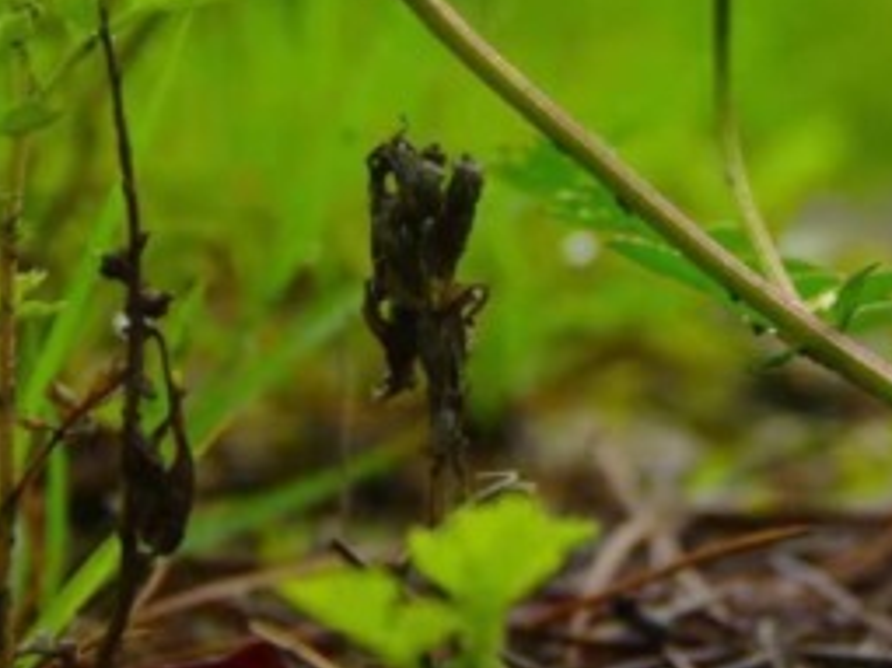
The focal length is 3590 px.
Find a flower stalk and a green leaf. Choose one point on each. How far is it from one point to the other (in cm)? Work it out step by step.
Flower stalk: at (673, 218), depth: about 25.0 cm
Green leaf: at (494, 554), depth: about 22.4 cm
Difference in the image plane: about 2.2 cm
Depth difference = 25.0 - 22.4 = 2.6 cm
Straight-line distance = sqrt(difference in the image plane^2 + depth difference^2) = sqrt(2.2^2 + 2.6^2) = 3.4 cm
